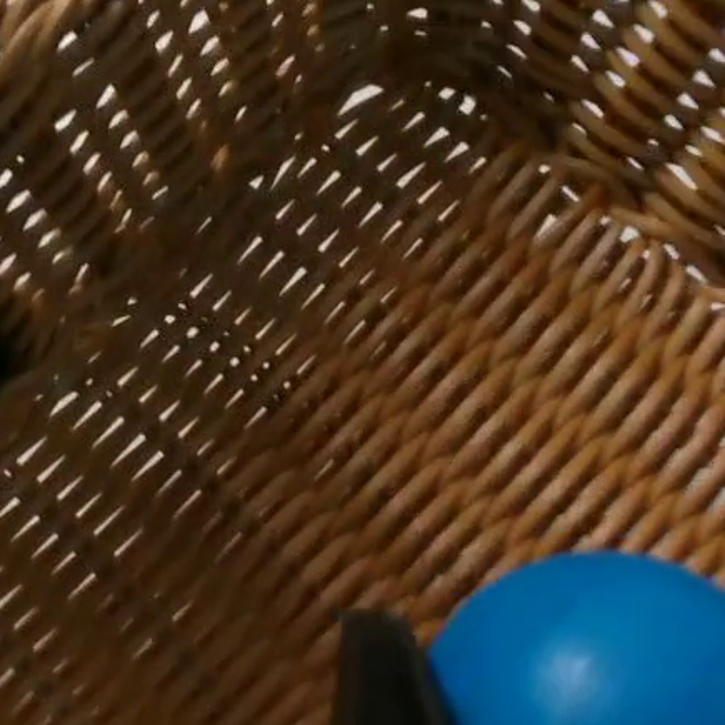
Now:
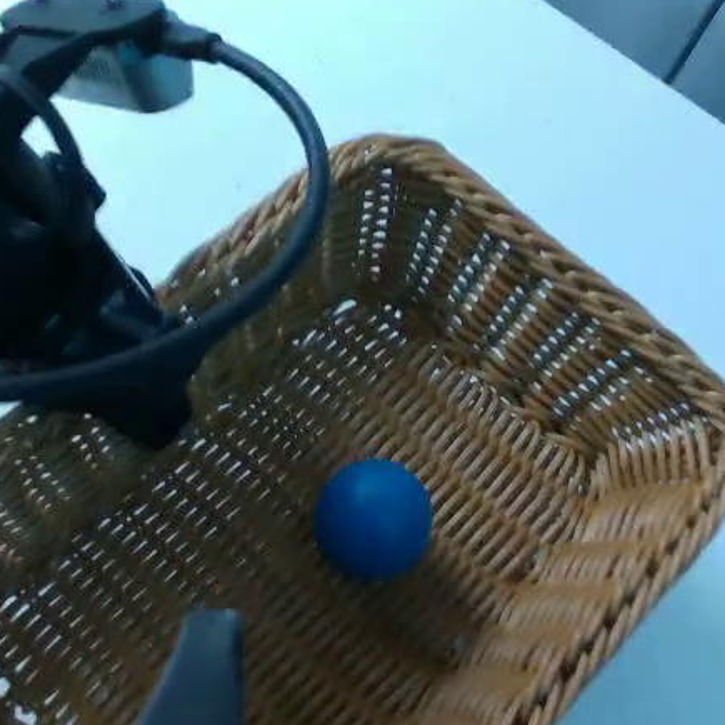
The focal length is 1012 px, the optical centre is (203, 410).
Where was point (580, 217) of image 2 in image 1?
out of view
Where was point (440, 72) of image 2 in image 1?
out of view
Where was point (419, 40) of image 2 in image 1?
out of view
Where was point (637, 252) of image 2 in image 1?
out of view
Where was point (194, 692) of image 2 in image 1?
on the gripper
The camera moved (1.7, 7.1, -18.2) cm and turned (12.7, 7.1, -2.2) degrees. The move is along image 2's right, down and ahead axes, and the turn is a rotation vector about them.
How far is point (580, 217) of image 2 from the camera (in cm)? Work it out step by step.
Match in image 1: out of view, so can't triangulate
Estimated depth ~ 53.4 cm
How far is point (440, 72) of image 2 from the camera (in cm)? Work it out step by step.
Match in image 1: out of view, so can't triangulate
Estimated depth ~ 56.9 cm
